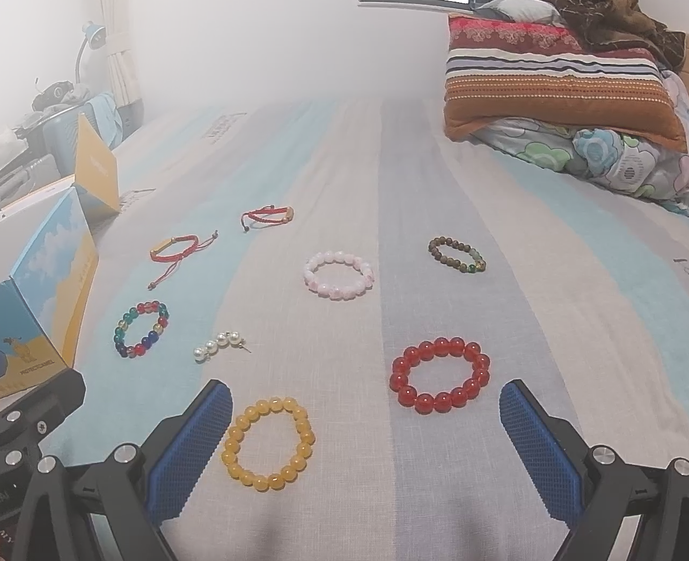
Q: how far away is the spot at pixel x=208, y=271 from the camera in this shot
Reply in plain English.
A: 35.0 cm or so.
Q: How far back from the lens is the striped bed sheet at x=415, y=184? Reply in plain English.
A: Approximately 54.4 cm.
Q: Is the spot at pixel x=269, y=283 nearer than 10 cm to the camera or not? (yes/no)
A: no
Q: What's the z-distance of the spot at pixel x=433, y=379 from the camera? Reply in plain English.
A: It's 23.3 cm away.
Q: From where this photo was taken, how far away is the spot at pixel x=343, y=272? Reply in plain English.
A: Close to 34.0 cm.
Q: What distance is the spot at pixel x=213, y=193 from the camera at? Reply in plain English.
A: The spot at pixel x=213, y=193 sits about 55.4 cm away.
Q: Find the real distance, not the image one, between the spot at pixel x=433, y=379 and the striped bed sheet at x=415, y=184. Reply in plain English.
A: It comes to 39.6 cm.
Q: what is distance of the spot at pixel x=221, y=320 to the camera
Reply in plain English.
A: Around 28.9 cm.
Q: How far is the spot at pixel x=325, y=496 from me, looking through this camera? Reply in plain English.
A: 17.0 cm.
